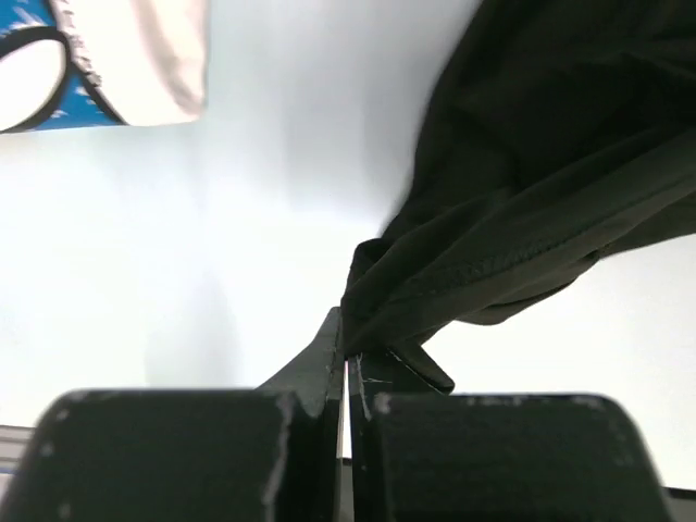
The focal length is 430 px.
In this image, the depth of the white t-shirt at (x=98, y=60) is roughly nine inches.
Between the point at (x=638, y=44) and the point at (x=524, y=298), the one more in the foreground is the point at (x=638, y=44).
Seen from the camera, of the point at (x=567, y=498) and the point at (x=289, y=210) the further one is the point at (x=289, y=210).
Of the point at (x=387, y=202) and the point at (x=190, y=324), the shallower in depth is the point at (x=387, y=202).
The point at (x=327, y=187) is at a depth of eleven inches.
